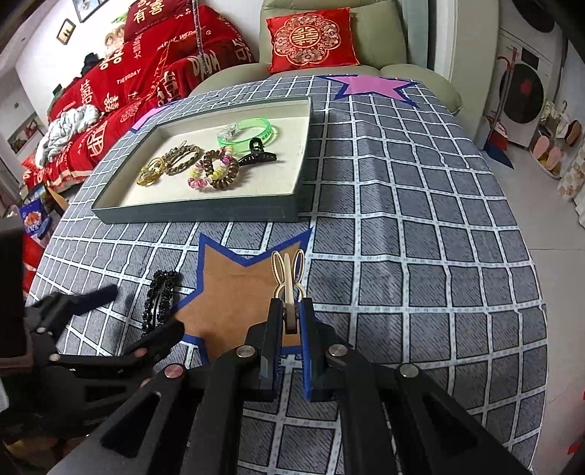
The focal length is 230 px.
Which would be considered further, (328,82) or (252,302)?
(328,82)

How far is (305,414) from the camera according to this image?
0.119 m

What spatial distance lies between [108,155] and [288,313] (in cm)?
58.1

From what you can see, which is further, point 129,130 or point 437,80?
point 437,80

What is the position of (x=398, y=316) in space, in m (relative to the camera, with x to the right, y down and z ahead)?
(0.077, 0.056, 0.148)

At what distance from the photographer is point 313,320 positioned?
98 mm

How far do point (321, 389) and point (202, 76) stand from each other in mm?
1192

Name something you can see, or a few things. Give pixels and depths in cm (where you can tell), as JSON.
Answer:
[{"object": "grey tray", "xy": [197, 211], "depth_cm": 21.0}, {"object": "red blanket", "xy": [143, 66]}, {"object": "washing machine", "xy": [523, 99]}, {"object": "green bangle", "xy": [253, 132]}, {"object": "cream rabbit-ear hair clip", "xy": [287, 274], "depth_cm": 13.7}]

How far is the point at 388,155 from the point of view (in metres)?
0.246

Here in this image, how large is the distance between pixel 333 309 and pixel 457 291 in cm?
10.5

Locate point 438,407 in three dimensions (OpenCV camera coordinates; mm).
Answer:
(46, 52, 47)

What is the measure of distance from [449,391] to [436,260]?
0.351 feet

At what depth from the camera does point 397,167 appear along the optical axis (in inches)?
9.22

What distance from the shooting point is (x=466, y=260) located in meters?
0.163

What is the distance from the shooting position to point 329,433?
0.358 feet

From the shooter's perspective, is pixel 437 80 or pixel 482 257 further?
pixel 437 80

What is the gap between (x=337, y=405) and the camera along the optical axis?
119mm

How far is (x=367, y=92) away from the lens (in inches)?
14.43
